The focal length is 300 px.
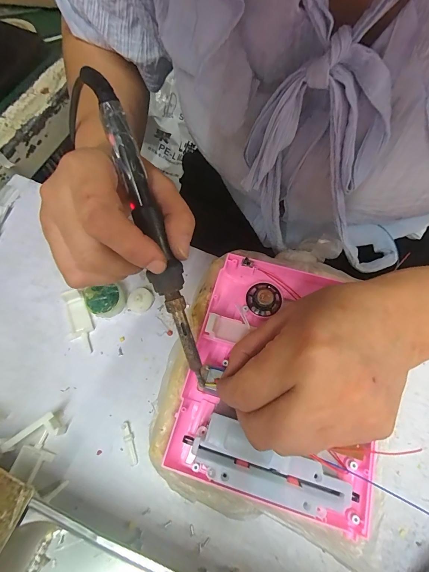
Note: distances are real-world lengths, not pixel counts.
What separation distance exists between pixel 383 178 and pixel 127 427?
268 mm

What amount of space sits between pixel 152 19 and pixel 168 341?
25.6cm

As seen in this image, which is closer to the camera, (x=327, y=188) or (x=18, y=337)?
(x=327, y=188)

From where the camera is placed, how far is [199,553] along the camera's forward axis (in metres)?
0.208

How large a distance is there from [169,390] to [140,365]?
2.08 inches

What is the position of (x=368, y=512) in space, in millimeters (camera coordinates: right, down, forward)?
(93, 137, 180)

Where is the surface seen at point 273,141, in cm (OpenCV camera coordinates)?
(3.8, -9.4, 19.5)

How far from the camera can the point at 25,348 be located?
26.5 cm

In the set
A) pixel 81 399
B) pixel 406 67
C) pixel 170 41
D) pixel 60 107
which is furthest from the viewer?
pixel 60 107

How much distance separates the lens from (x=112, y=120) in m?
0.170

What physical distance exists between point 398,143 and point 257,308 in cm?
14.4

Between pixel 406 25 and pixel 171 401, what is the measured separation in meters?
0.254

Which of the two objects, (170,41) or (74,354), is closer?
(170,41)

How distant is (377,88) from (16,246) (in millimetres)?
330

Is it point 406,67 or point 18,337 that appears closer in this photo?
point 406,67

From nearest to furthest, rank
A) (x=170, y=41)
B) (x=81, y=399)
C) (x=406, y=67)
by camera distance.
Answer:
1. (x=406, y=67)
2. (x=170, y=41)
3. (x=81, y=399)

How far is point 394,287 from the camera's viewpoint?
17.8 cm

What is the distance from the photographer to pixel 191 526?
0.215 meters

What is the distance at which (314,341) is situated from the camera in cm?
14.0

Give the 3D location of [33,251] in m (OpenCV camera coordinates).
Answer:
(-0.183, -0.034, 0.301)

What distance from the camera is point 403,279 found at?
184 millimetres

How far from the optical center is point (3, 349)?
265 millimetres

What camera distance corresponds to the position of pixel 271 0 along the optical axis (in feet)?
0.498
